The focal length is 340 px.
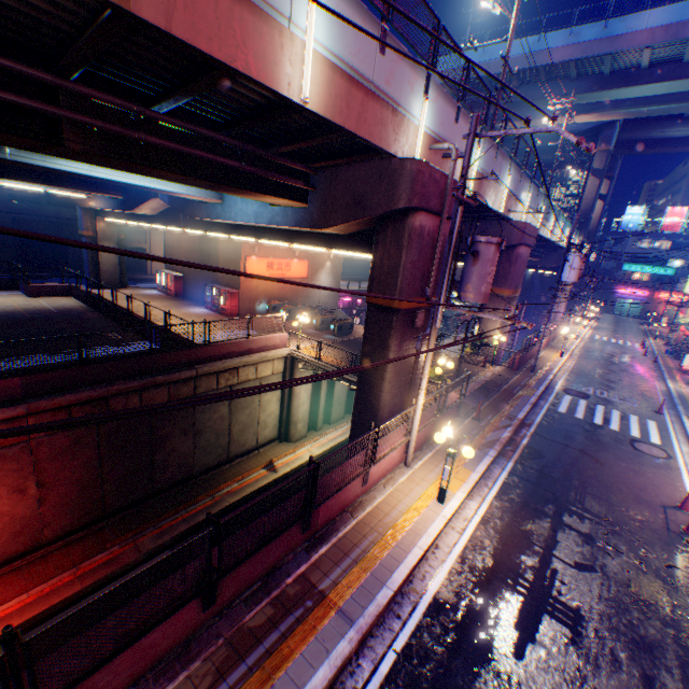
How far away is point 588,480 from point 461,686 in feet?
29.8

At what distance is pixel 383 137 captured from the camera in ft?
31.8

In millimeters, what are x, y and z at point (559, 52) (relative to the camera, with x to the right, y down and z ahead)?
(19190, -26116, 30781)

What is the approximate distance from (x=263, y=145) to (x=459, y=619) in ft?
43.0

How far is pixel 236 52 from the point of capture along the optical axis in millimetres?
6008

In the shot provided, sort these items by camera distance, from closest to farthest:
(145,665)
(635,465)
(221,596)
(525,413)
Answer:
1. (145,665)
2. (221,596)
3. (635,465)
4. (525,413)

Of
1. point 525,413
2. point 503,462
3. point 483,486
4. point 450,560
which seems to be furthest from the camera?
point 525,413

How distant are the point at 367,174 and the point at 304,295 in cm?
2188

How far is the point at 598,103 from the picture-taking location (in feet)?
120

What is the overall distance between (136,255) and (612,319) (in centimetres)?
7596

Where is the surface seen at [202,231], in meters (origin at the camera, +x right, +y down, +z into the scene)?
(-8.43, -6.70, 20.52)

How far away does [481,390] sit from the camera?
18172 millimetres

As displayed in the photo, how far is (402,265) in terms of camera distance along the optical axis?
11.2m

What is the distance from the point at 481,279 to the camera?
28.2ft

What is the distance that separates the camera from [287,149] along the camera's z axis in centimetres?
1030

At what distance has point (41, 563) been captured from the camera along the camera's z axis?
1287 cm

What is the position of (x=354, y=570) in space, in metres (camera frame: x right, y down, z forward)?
(0.22, 4.82, 7.36)

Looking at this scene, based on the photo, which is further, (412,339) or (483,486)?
(412,339)

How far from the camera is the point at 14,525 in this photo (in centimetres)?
1241

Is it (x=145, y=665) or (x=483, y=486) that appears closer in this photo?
(x=145, y=665)

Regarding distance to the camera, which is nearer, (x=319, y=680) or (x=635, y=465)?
(x=319, y=680)

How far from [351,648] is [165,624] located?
308 cm

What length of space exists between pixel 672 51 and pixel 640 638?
41628 millimetres
